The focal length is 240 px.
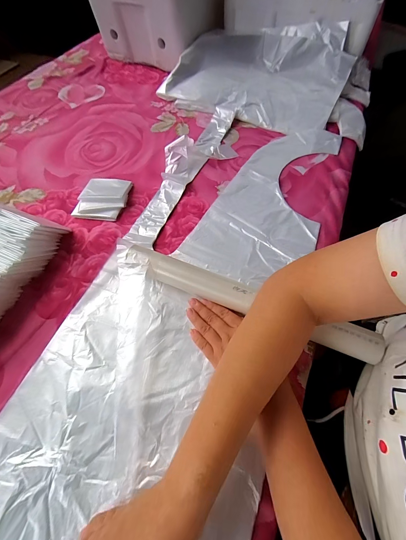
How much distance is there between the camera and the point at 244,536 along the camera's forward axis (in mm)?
255

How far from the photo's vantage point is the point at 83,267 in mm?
404

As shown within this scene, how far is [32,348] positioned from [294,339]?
0.34 m

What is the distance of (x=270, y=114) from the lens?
534 millimetres

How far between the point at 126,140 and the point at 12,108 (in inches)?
12.97

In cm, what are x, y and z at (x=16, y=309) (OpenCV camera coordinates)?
(-26.9, 5.5, 37.9)

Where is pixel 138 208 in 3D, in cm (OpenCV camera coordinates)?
(-11.9, -11.6, 45.6)

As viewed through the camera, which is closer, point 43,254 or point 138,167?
point 43,254

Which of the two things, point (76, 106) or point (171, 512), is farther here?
point (76, 106)

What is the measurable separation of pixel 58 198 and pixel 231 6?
2.262 ft

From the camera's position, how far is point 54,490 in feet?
0.93

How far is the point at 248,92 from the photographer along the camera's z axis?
548 mm

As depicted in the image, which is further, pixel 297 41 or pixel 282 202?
pixel 297 41

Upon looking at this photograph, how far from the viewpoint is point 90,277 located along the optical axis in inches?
15.72

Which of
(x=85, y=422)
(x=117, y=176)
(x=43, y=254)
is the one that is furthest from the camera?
(x=117, y=176)

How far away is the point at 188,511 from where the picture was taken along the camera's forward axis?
7.95 inches

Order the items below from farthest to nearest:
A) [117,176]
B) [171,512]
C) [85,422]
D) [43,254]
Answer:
[117,176] → [43,254] → [85,422] → [171,512]

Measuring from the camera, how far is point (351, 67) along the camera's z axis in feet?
1.83

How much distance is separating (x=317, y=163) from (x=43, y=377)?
0.58 m

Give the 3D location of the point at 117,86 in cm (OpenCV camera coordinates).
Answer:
(-22.7, -49.8, 64.0)

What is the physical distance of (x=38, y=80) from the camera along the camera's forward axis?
0.67m

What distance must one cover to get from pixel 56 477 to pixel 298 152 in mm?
626

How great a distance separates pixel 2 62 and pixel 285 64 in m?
1.29
